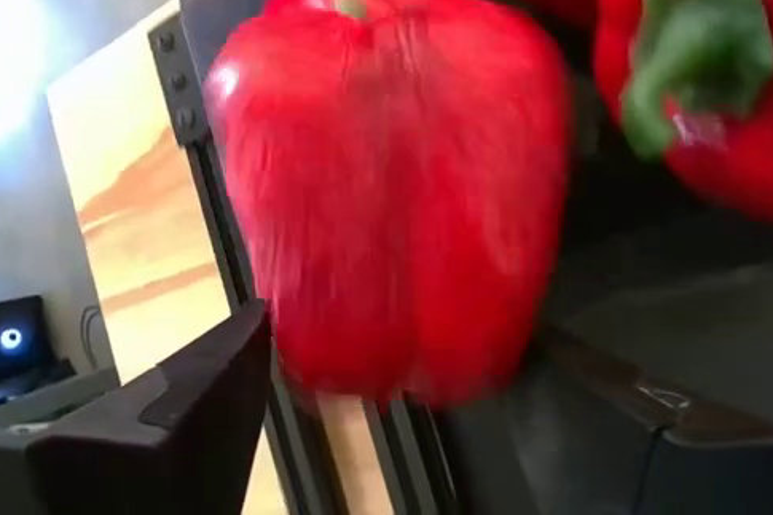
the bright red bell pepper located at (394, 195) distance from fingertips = 3.3 cm
